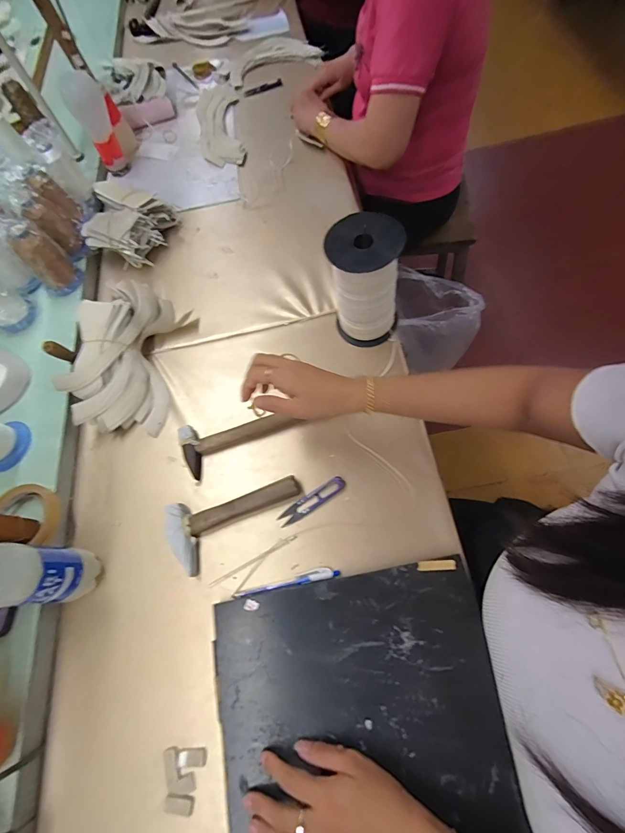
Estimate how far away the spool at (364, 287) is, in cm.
52.6
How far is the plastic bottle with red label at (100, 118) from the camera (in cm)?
78.5
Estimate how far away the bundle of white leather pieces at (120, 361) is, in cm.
60.2
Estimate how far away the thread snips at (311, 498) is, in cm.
50.1
